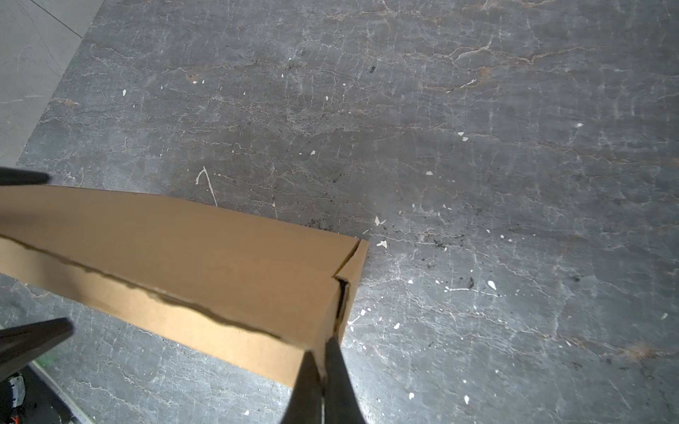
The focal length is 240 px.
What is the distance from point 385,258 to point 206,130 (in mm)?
288

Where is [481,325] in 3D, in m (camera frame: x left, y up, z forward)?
(-0.154, -0.105, 0.234)

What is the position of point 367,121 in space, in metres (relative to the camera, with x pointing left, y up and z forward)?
(-0.052, 0.103, 0.288)

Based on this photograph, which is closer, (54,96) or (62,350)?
(62,350)

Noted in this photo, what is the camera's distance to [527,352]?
224 millimetres

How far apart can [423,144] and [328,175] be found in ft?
0.38

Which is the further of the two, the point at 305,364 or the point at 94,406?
the point at 94,406

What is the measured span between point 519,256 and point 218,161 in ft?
1.19

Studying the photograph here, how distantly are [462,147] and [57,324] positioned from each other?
1.145 ft

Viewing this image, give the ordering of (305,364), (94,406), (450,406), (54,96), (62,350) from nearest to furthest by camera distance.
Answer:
1. (305,364)
2. (450,406)
3. (94,406)
4. (62,350)
5. (54,96)

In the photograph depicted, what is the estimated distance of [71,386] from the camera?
31.9cm

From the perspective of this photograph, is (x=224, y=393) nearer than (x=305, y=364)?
No

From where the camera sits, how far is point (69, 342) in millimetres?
331

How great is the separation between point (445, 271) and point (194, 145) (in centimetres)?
35.3

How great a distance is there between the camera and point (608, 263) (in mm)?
221

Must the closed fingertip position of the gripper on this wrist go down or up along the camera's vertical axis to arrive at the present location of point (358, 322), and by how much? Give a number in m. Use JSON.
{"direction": "down", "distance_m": 0.061}

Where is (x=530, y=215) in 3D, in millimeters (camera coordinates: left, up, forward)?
(-208, -3, 239)

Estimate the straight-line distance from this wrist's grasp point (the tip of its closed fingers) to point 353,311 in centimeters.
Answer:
17.6

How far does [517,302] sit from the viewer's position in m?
0.23

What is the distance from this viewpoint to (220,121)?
1.090 ft

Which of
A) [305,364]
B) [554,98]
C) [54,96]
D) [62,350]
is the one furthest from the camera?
[54,96]

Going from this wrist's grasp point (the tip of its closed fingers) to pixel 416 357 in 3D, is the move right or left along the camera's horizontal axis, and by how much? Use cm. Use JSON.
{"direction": "right", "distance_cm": 9.4}

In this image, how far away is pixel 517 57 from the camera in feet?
0.87

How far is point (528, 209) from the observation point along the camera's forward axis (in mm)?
241

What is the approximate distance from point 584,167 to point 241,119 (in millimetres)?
390

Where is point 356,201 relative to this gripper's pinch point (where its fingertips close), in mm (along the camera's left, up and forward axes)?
(-38, 62, 183)

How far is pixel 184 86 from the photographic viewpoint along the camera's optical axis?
35.5 centimetres
